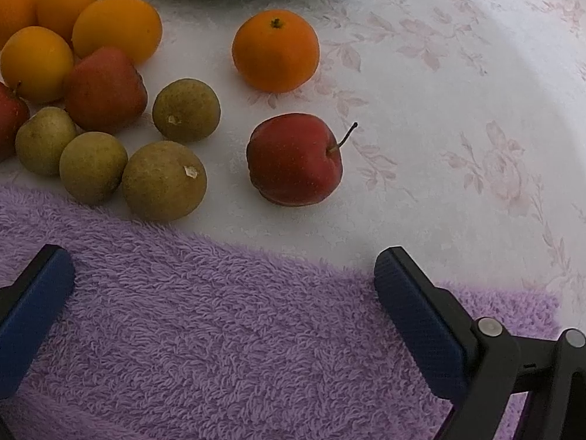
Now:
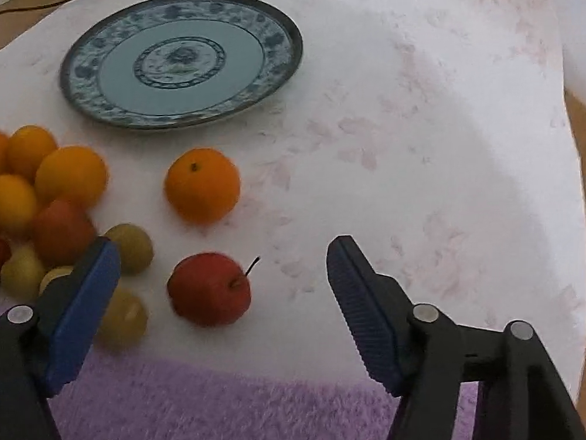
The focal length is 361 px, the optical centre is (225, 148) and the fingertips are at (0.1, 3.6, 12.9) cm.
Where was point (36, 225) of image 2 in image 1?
[70, 78]
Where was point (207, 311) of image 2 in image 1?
[299, 179]
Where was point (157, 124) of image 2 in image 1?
out of view
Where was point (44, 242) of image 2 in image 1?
[80, 96]
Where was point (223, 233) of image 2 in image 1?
[293, 105]
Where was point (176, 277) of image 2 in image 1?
[258, 138]
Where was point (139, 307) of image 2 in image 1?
[203, 175]
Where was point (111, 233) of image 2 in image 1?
[171, 90]
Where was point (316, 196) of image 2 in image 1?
[386, 84]
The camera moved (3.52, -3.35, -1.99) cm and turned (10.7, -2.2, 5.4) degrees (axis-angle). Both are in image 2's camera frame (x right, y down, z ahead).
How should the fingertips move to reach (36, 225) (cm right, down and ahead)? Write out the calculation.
Same point in image 1: (70, 78)
Lens distortion: too large to triangulate
Estimated depth ≈ 14.9 cm
Right of the camera ≈ -8.8 cm
Down from the camera ≈ 3.6 cm
Offset = (right, down, depth) - fingertips = (-8.8, 3.6, 14.9) - (0.1, 3.6, 12.9) = (-8.9, 0.0, 2.0) cm
Between the fingers? no
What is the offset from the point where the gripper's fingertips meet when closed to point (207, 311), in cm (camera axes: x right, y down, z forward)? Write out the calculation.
Same point in image 1: (299, 179)
Lens distortion: large, but it has little effect on this depth
With the camera's turn undone = (299, 179) rotated by (-10.7, 2.2, -5.4) degrees = (322, 241)
Disparity in x = 322 - 207 = 115 px
Pixels from centre = 322 - 225 = 97 px
Depth = (focal length * move right - pixels from centre * move ahead) / disparity = (361 * 3.52 - 97 * (-1.99)) / 115 = (1270.72 - (-193.03)) / 115 = 1463.75 / 115 = 12.7 cm
Right of the camera ≈ -0.7 cm
Down from the camera ≈ 6.2 cm
Offset = (right, down, depth) - fingertips = (-0.7, 6.2, 12.7) - (0.1, 3.6, 12.9) = (-0.8, 2.6, -0.2) cm
Between the fingers? no
